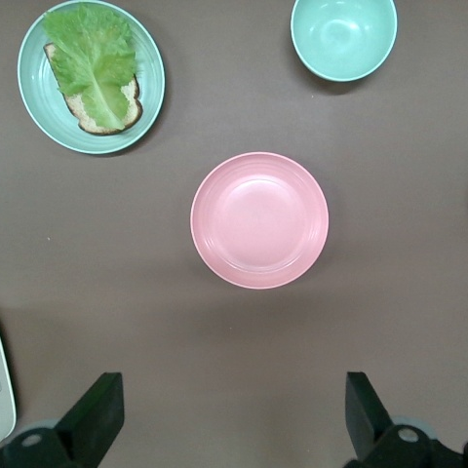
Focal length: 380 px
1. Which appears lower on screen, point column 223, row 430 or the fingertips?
point column 223, row 430
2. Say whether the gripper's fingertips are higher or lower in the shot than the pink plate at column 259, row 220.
lower
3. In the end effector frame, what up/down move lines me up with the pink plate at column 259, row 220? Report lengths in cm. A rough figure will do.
up 5
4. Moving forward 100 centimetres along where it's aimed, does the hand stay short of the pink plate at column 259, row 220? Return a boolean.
false
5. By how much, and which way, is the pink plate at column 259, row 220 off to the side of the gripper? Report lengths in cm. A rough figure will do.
right 1
